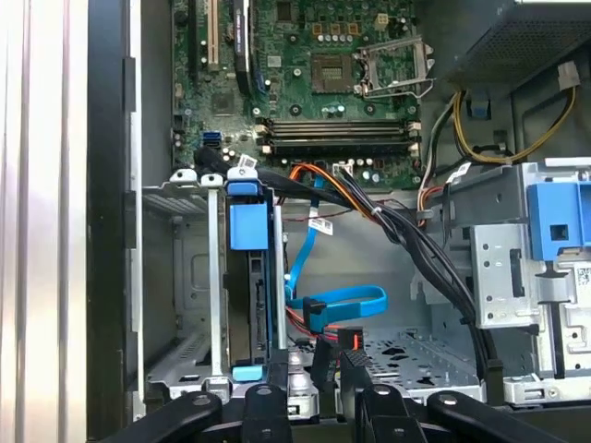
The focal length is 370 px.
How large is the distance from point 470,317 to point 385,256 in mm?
142

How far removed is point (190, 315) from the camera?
356 mm

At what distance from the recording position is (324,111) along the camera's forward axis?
1.204ft

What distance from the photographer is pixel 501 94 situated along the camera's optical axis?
37.7 cm

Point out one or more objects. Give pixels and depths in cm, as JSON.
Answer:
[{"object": "motherboard", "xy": [314, 83], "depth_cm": 36.7}, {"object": "drive cage", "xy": [189, 278], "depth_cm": 36.0}, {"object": "disk", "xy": [251, 278], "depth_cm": 21.7}]

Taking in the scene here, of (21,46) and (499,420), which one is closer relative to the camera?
(499,420)

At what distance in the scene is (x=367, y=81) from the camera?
36.5cm

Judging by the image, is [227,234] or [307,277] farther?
[307,277]

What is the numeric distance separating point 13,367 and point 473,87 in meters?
0.52

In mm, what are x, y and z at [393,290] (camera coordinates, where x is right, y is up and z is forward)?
(102, -65, 375)

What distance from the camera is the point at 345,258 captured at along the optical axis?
37.6 centimetres

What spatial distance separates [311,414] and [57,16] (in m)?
0.45

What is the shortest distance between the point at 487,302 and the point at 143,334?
196mm

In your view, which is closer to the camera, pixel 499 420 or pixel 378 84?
pixel 499 420

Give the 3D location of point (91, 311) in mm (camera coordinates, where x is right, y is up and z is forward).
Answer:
(-105, -44, 189)

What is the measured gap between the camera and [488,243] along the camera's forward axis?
21.6cm

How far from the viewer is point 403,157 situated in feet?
1.21

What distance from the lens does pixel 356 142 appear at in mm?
335
